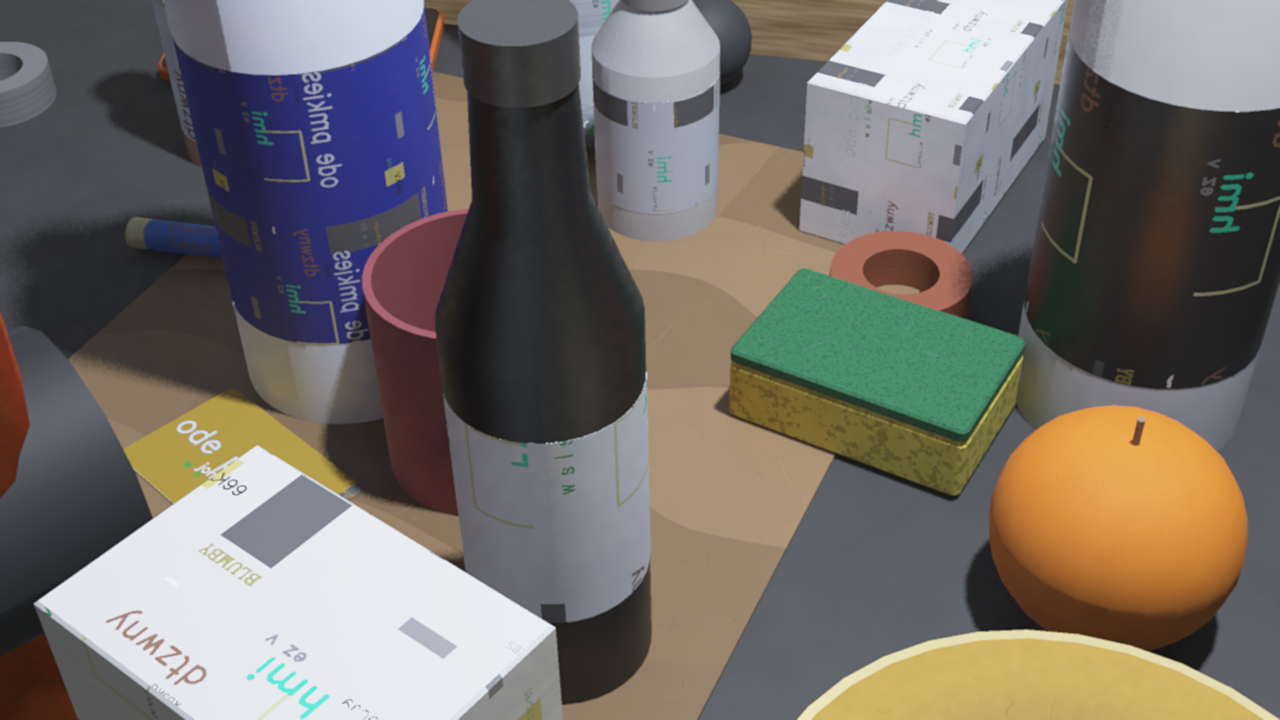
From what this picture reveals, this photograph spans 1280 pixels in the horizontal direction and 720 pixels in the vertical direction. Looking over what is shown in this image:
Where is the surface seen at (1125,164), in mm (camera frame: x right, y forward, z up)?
(160, 530, 65)

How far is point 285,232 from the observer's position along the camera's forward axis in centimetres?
57.2

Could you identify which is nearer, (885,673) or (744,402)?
(885,673)

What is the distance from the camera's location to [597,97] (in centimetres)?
69.3

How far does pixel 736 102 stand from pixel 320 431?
0.303 m

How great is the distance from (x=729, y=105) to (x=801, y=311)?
0.720ft

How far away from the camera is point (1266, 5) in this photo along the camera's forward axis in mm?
481

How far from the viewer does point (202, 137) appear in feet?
1.859

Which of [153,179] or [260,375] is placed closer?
[260,375]

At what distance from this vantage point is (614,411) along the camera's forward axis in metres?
0.452

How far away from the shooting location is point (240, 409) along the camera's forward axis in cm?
63.7

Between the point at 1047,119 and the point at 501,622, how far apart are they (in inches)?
20.66

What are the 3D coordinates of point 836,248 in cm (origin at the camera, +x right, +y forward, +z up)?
(8.8, 71.4, 5.0)

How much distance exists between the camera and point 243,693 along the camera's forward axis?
31.8 centimetres

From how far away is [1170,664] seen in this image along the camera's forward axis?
0.455 metres

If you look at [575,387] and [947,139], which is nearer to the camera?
[575,387]

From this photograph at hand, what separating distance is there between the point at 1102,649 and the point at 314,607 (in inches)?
9.38
